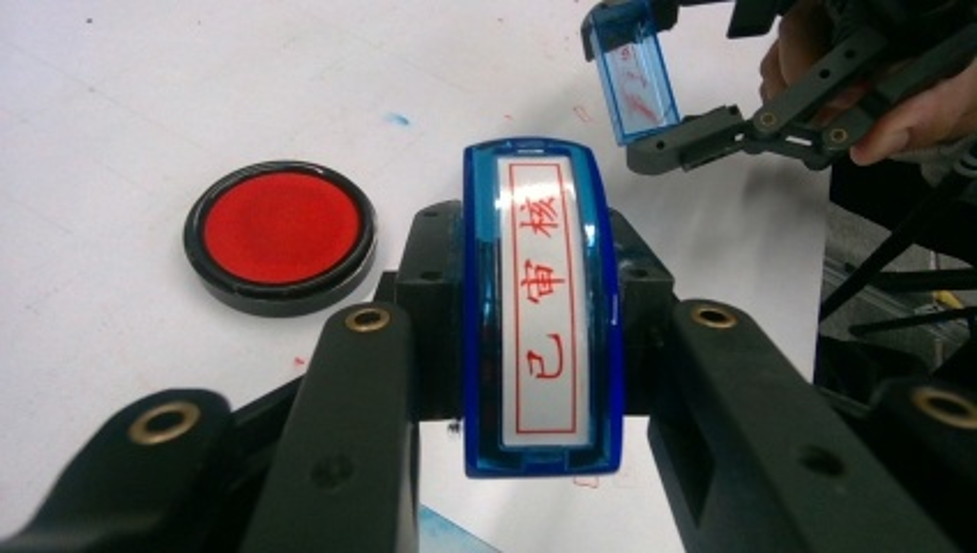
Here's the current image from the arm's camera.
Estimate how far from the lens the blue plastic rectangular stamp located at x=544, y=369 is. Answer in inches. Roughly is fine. 3 in
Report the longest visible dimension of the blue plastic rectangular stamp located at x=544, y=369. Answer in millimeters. 60 mm
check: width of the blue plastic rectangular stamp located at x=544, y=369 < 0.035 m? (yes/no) yes
